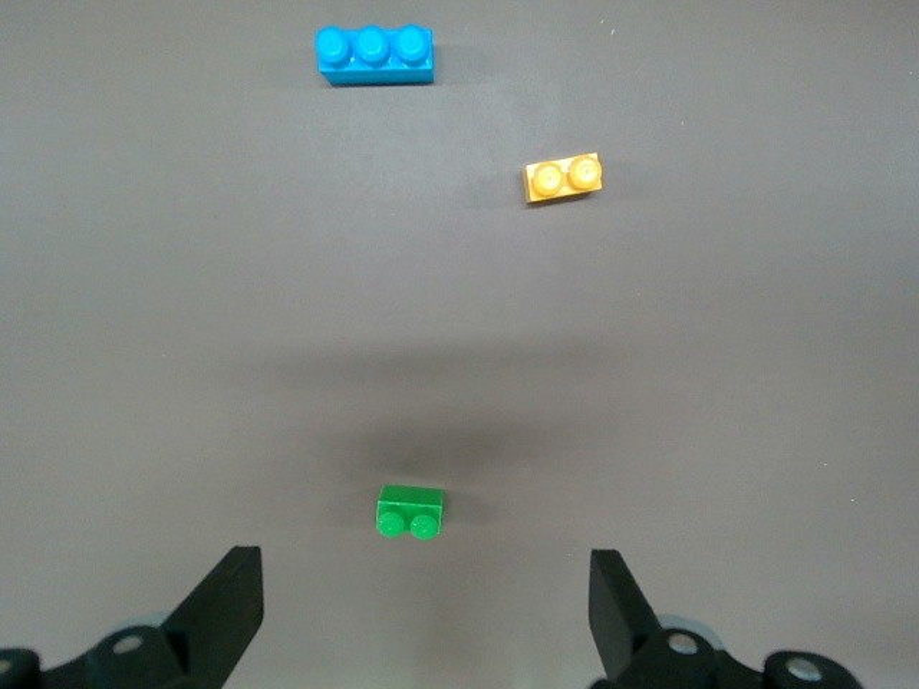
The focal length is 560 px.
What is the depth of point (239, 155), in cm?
49.9
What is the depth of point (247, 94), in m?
0.488
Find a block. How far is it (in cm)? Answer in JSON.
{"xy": [371, 53], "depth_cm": 44.6}
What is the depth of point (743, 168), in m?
0.510
